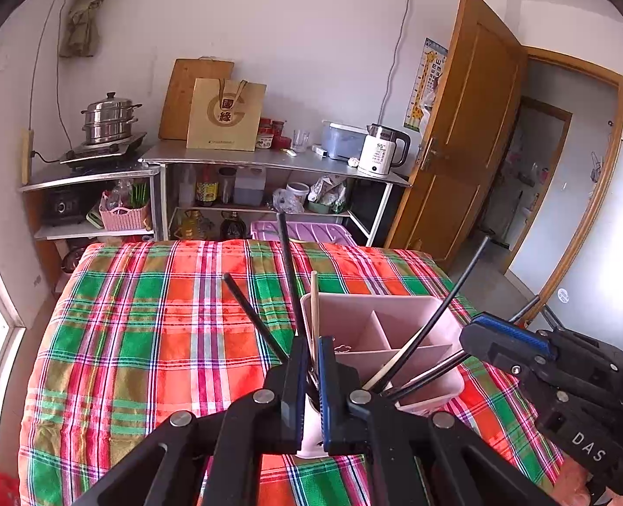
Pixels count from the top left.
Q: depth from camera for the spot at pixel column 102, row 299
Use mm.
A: 304 millimeters
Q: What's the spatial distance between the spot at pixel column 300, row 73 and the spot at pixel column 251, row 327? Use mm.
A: 1373 millimeters
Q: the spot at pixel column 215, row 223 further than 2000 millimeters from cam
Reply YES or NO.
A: NO
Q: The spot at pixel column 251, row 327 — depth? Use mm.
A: 339 millimeters
